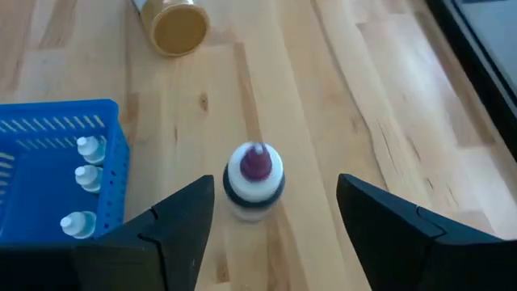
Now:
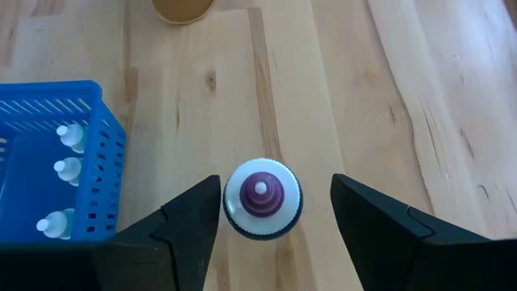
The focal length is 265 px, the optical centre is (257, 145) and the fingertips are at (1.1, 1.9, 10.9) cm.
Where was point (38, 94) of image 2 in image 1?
[54, 112]
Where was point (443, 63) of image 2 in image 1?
[390, 87]
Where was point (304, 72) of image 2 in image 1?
[282, 94]
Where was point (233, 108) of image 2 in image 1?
[224, 124]
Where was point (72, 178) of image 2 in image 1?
[89, 182]
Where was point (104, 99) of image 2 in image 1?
[118, 116]
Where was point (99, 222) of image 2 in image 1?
[112, 220]
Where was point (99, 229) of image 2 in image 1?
[111, 226]
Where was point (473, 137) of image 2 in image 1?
[417, 142]
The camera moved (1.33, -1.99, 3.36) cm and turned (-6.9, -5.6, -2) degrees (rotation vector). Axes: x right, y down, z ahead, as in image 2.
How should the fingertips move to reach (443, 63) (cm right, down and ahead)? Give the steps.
In image 1: (390, 87)
Lens distortion: small, but the shift is too small to rely on once the turn is undone
Estimated depth ~ 21.0 cm
Right of the camera ~ 15.0 cm
Down from the camera ~ -6.6 cm
From the fingertips = (right, down, depth) - fingertips = (15.0, -6.6, 21.0) - (1.1, 1.9, 10.9) = (13.9, -8.5, 10.1) cm
Would closing now pinch that exact spot? no
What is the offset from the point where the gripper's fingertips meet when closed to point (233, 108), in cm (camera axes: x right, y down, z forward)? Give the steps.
In image 1: (224, 124)
Lens distortion: small
With the camera's turn undone = (224, 124) rotated by (6.9, 5.6, 2) degrees = (251, 91)
Disparity in x = 251 - 233 = 18 px
Pixels from centre = 251 - 257 = -6 px
Depth = (focal length * move right - pixels from centre * move ahead) / disparity = (265 * 1.33 - (-6) * 3.36) / 18 = (352.45 - (-20.16)) / 18 = 372.61 / 18 = 20.7 cm
Right of the camera = (x - centre x) * depth / focal length = (233 - 257) * 20.7 / 265 = -1.9 cm
Down from the camera = (y - centre y) * depth / focal length = (108 - 145) * 20.7 / 265 = -2.9 cm
From the fingertips = (right, down, depth) - fingertips = (-1.9, -2.9, 20.7) - (1.1, 1.9, 10.9) = (-3.0, -4.8, 9.8) cm
Would closing now pinch that exact spot? no
